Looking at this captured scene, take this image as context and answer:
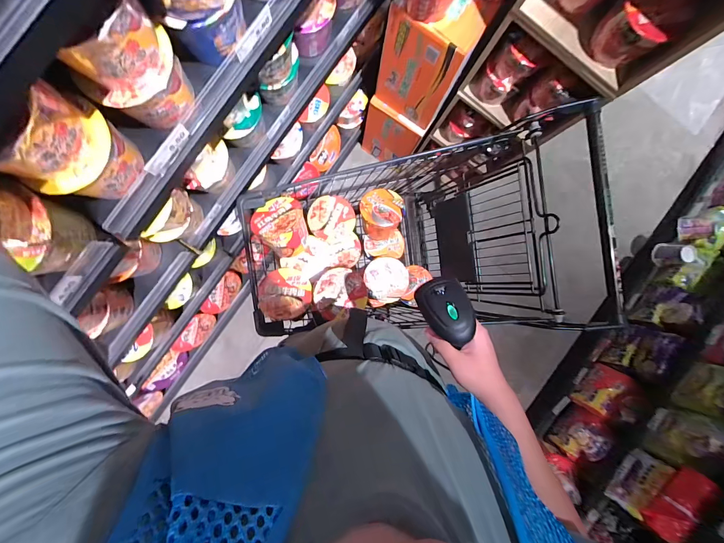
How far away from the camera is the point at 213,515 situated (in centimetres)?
16.6

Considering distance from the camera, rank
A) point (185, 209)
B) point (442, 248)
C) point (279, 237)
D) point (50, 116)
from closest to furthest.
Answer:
point (50, 116), point (185, 209), point (279, 237), point (442, 248)

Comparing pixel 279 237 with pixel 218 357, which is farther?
pixel 218 357

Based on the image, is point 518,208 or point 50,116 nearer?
point 50,116

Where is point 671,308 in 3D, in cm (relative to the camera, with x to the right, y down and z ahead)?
(123.4, 14.6, 125.8)

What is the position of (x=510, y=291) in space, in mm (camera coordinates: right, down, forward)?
(387, 51, 821)

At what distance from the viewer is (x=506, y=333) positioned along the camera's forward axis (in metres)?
1.534

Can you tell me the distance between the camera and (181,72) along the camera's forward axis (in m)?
0.475

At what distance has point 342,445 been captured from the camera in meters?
0.258

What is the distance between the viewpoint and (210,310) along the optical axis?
4.255 ft

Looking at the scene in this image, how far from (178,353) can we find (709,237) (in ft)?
7.162

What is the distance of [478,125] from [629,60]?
0.559 meters

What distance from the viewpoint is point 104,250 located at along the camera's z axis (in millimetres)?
530

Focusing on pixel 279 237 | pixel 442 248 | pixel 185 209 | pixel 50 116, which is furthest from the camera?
pixel 442 248

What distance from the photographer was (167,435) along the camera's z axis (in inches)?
7.87

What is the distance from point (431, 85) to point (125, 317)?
1.021 metres

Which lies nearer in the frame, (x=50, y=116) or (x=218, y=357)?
(x=50, y=116)

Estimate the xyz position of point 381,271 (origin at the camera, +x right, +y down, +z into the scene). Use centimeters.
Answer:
(5.8, -0.1, 92.5)

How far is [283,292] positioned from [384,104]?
776mm

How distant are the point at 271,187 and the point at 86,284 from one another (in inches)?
25.85

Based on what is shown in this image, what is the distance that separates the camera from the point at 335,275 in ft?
2.616

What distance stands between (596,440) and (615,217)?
1051 millimetres

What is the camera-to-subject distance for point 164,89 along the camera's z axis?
1.436 ft
